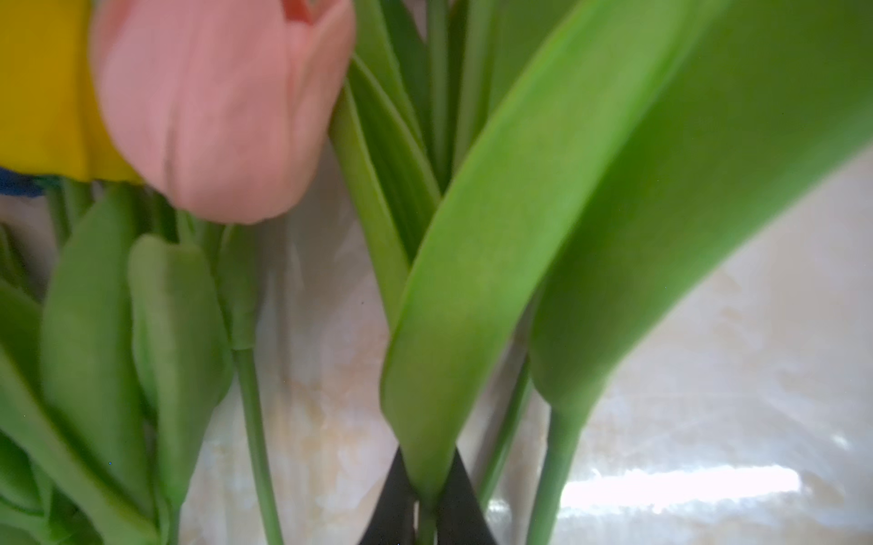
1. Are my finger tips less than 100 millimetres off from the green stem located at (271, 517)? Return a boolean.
True
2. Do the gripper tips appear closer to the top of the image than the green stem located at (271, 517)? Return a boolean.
True.
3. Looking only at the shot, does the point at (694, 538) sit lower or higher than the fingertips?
Lower.
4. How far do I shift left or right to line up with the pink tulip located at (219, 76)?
Left 3.2 centimetres.
